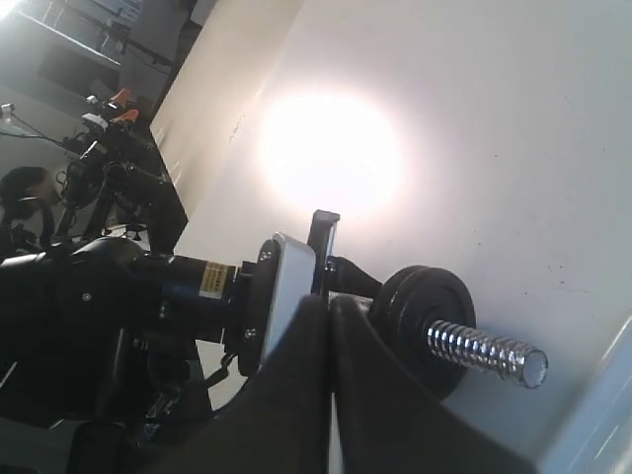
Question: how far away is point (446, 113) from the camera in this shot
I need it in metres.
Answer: 0.523 metres

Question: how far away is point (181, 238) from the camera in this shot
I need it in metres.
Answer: 1.107 metres

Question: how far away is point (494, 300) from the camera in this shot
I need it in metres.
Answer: 0.372 metres

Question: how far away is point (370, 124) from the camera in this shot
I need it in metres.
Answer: 0.642 metres

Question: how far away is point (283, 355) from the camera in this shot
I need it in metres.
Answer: 0.092 metres

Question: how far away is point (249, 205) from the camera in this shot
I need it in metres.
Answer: 0.858 metres

